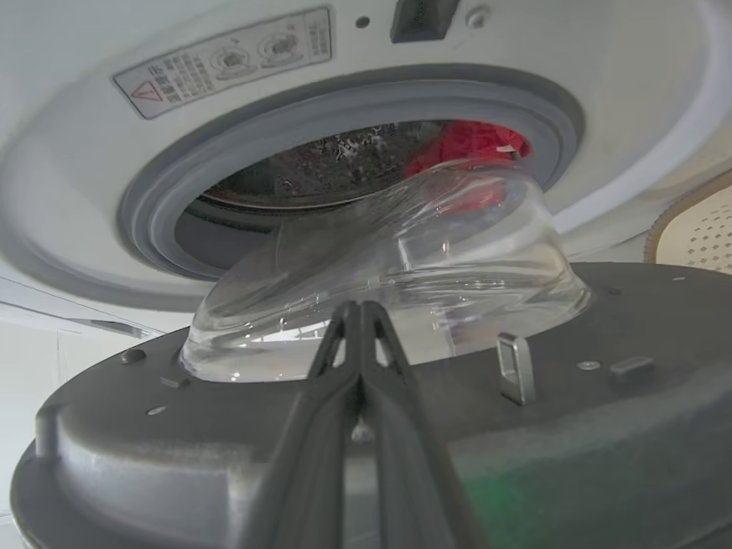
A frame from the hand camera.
the spot at (664, 0) z-depth: 0.151m.
estimated 3D distance, the spot at (682, 169) to the spot at (654, 112): 0.078m.
measured depth of the spot at (604, 9): 0.156m.
the spot at (120, 107) distance from the spot at (27, 68): 0.034m.
the spot at (654, 112) minus the spot at (41, 62) depth: 0.105m.
camera proximity the spot at (27, 68) vs the spot at (682, 169): The spot at (27, 68).
depth to the spot at (120, 107): 0.157m.
